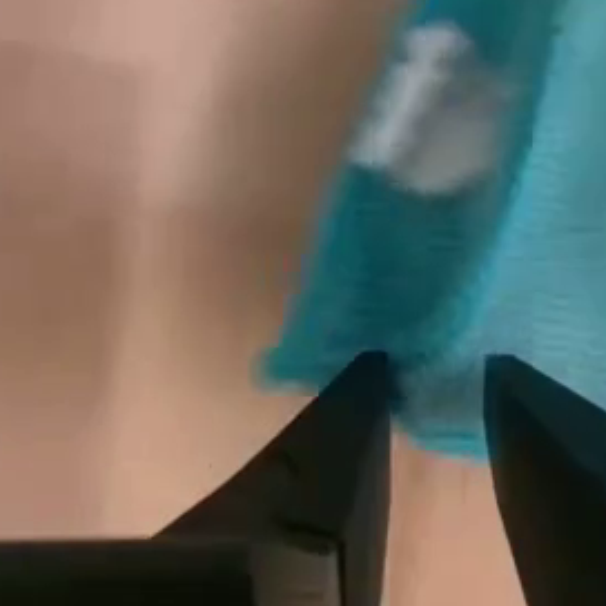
| camera depth of the white label | 11.0 centimeters |
| the white label aperture needed | 2.1 centimeters |
